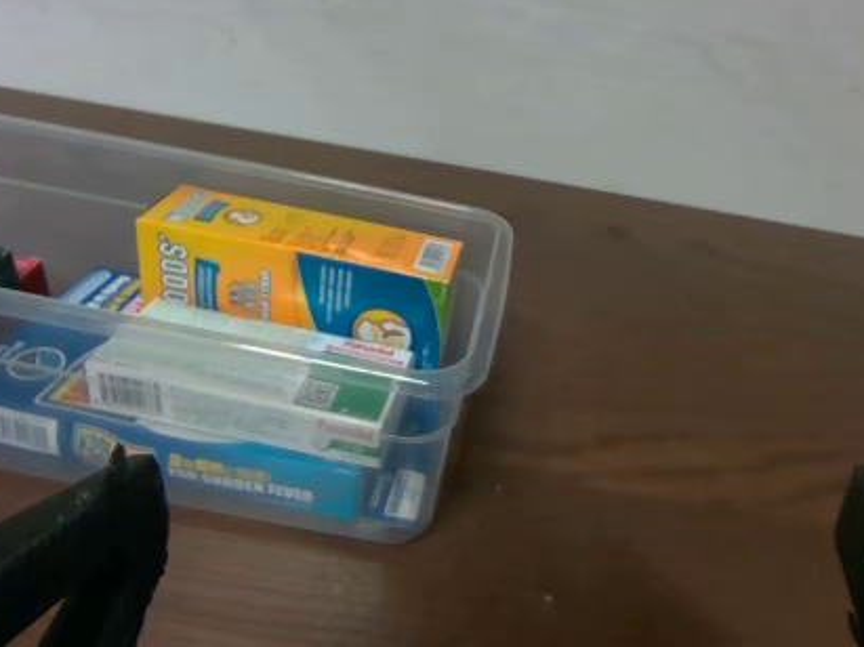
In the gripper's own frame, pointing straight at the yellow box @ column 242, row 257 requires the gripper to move down.
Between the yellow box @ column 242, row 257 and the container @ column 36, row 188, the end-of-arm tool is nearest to the yellow box.
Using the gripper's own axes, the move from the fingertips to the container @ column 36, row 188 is 23.2 cm to the left, 3.3 cm down and 24.9 cm forward.
